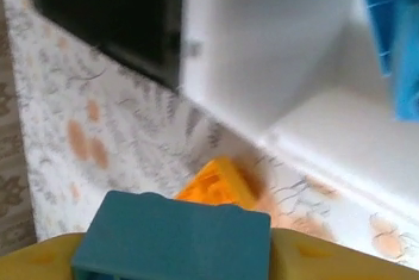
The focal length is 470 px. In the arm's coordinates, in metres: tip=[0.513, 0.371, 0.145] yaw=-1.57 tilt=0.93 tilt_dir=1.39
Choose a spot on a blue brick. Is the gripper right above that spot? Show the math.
Blue brick: at (173, 265)
Going straight down, the gripper lands at: (176, 251)
Gap right in the picture ~ 0.011 m
Gap up in the picture ~ 0.009 m, after correcting for the viewing angle (in raw pixels, the point is below the landing spot)
Picture right, in the arm's axes = (cos(yaw), sin(yaw)) = (cos(-1.57), sin(-1.57)) = (0.001, -1.000)
Picture up, in the arm's axes = (-sin(yaw), cos(yaw)) = (1.000, 0.001)
Move = gap right * picture right + gap up * picture up = 0.011 * (0.001, -1.000) + 0.009 * (1.000, 0.001) = (0.009, -0.011) m
Goal = tip + move = (0.513, 0.371) + (0.009, -0.011) = (0.522, 0.360) m
Length of the move = sqrt(0.009**2 + (-0.011)**2) = 0.014 m
Lined up (within 0.02 m)? 0.014 < 0.02, so yes
